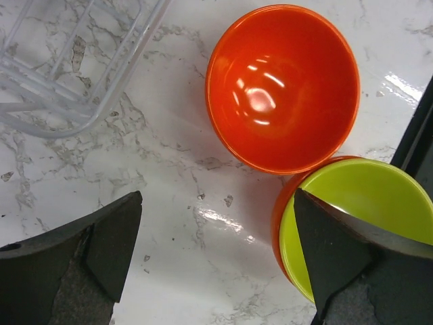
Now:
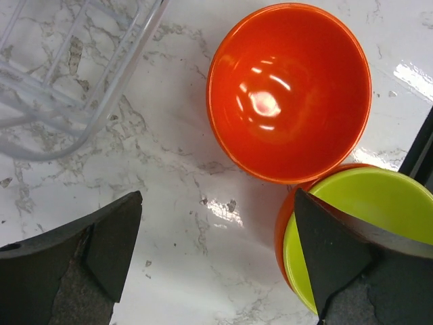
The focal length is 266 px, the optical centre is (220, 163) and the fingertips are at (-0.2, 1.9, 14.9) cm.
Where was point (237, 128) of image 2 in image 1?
[234, 122]
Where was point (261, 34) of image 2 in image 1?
[256, 34]
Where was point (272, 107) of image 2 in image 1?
[267, 103]
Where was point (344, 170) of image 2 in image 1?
[336, 161]
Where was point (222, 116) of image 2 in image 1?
[220, 111]
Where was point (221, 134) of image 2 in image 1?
[219, 127]
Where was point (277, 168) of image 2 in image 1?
[272, 160]
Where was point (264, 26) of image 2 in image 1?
[259, 25]
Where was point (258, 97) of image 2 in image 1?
[254, 93]
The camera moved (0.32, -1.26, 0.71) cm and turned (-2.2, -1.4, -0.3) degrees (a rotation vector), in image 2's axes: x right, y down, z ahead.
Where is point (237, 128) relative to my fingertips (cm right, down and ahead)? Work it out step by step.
Match in image 1: (234, 122)
Lens distortion: small
Corrected for the turn = (234, 122) rotated by (2.2, 1.4, 0.3) degrees = (241, 111)
Parallax in y = 111 − 128 = -17 px
Pixels from centre = 111 − 163 = -52 px
Depth = (focal length × move down − pixels from centre × move ahead) ÷ parallax = (266 × (-1.26) − (-52) × 0.71) ÷ (-17) = (-335.16 − (-36.92)) ÷ (-17) = -298.24 ÷ (-17) = 17.5 cm
Right of the camera = (x − centre x) × depth ÷ focal length = (237 − 220) × 17.5 ÷ 266 = 1.1 cm
Down from the camera = (y − centre y) × depth ÷ focal length = (128 − 163) × 17.5 ÷ 266 = -2.3 cm
From the fingertips = (right, down, depth) − fingertips = (1.1, -2.3, 17.5) − (-0.2, 1.9, 14.9) = (1.3, -4.2, 2.6) cm
Is that point where the fingertips would close? no
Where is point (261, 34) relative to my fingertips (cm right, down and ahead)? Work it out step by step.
Match in image 1: (256, 34)
Lens distortion: small
Corrected for the turn = (256, 34) rotated by (2.2, 1.4, 0.3) degrees = (264, 21)
Parallax in y = 21 − 34 = -13 px
Pixels from centre = 21 − 163 = -142 px
Depth = (focal length × move down − pixels from centre × move ahead) ÷ parallax = (266 × (-1.26) − (-142) × 0.71) ÷ (-13) = (-335.16 − (-100.82)) ÷ (-13) = -234.34 ÷ (-13) = 18.0 cm
Right of the camera = (x − centre x) × depth ÷ focal length = (261 − 220) × 18.0 ÷ 266 = 2.8 cm
Down from the camera = (y − centre y) × depth ÷ focal length = (34 − 163) × 18.0 ÷ 266 = -8.7 cm
From the fingertips = (right, down, depth) − fingertips = (2.8, -8.7, 18.0) − (-0.2, 1.9, 14.9) = (3.0, -10.6, 3.1) cm
Is that point where the fingertips would close? no
